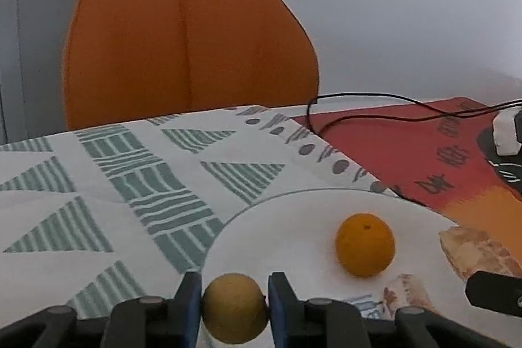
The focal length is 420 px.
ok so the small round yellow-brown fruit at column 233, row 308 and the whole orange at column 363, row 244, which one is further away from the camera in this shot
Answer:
The whole orange
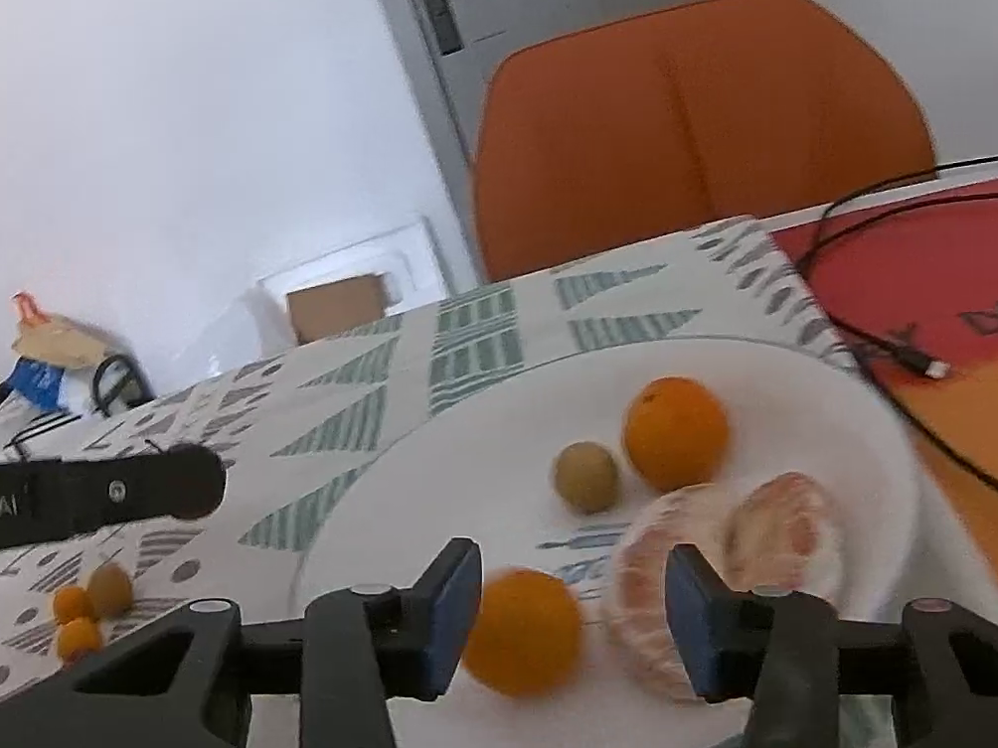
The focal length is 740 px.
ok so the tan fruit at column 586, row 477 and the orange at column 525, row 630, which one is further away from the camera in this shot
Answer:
The tan fruit
